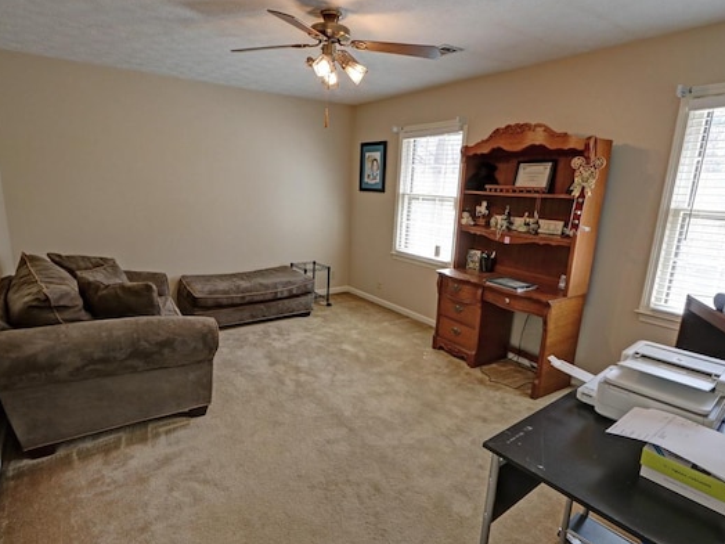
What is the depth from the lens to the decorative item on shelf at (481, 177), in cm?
347.9
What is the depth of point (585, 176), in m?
2.584
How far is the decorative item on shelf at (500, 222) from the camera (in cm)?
321.3
